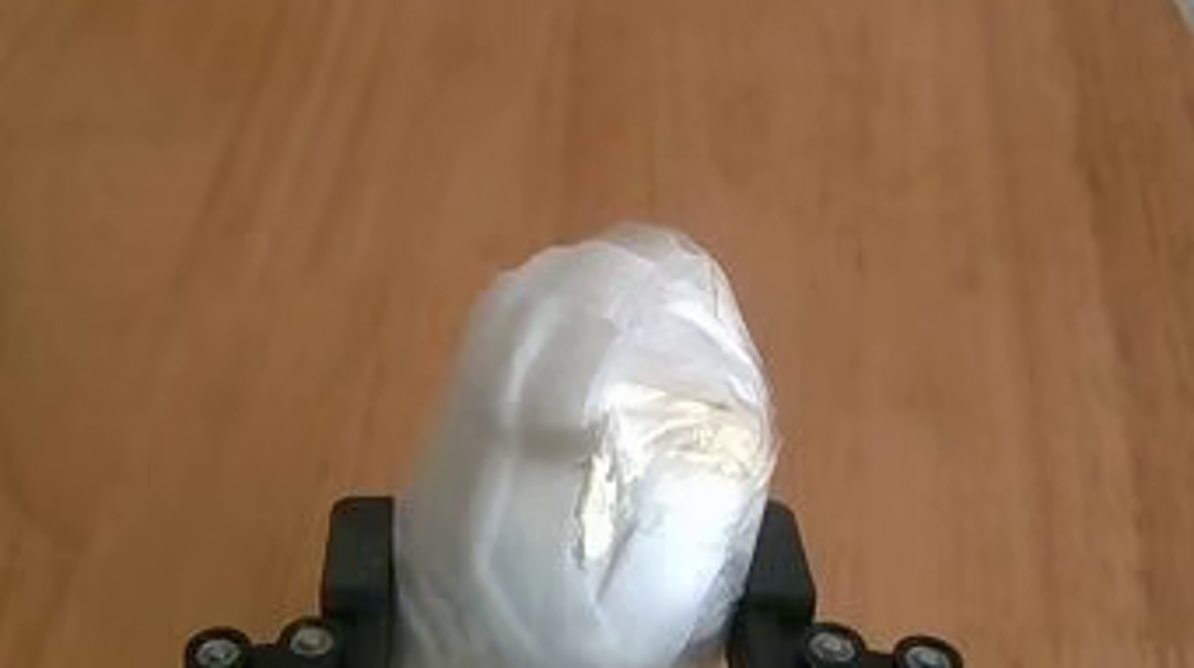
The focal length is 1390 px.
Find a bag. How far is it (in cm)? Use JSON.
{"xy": [600, 459], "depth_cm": 13.8}
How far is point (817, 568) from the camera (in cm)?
24.5
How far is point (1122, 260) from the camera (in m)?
0.271
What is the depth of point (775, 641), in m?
0.142
